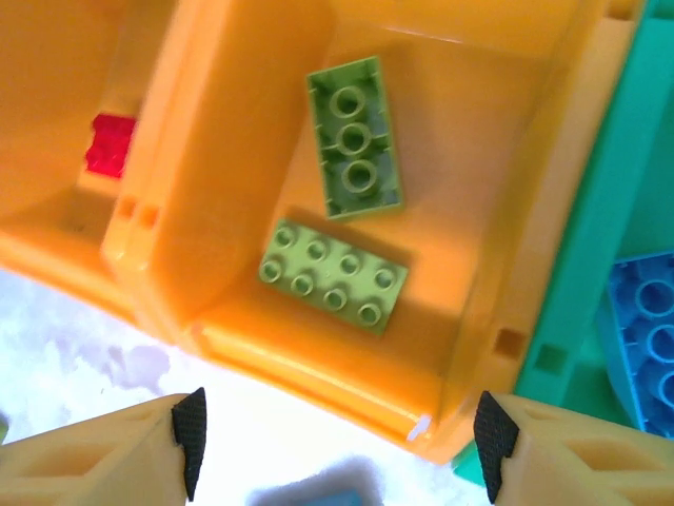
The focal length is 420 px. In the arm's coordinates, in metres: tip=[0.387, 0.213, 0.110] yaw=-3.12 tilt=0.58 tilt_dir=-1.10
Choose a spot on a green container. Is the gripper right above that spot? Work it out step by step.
Green container: at (590, 264)
Spot straight below the gripper: (390, 355)
Offset right in the image ≈ 0.058 m
Offset up in the image ≈ 0.035 m
Image right, in the arm's axes = (cos(yaw), sin(yaw)) = (cos(-3.12), sin(-3.12)) = (-1.000, -0.022)
Image up, in the arm's axes = (-sin(yaw), cos(yaw)) = (0.022, -1.000)
Move = offset right · image right + offset up · image up = 0.058 · (-1.000, -0.022) + 0.035 · (0.022, -1.000) = (-0.057, -0.036) m
Target = tip + move = (0.387, 0.213) + (-0.057, -0.036) = (0.330, 0.177) m
Distance to move = √((-0.057)² + (-0.036)²) = 0.067 m
Lined up (within 0.02 m)? 0.067 ≥ 0.02, so no
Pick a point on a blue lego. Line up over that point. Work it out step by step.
Blue lego: at (642, 337)
Spot straight below the gripper: (390, 355)
Offset right in the image ≈ 0.090 m
Offset up in the image ≈ 0.010 m
Image right, in the arm's axes = (cos(yaw), sin(yaw)) = (cos(-3.12), sin(-3.12)) = (-1.000, -0.022)
Image up, in the arm's axes = (-sin(yaw), cos(yaw)) = (0.022, -1.000)
Move = offset right · image right + offset up · image up = 0.090 · (-1.000, -0.022) + 0.010 · (0.022, -1.000) = (-0.090, -0.012) m
Target = tip + move = (0.387, 0.213) + (-0.090, -0.012) = (0.297, 0.201) m
Distance to move = √((-0.090)² + (-0.012)²) = 0.091 m
Lined up to begin with (within 0.02 m)? 0.091 ≥ 0.02, so no
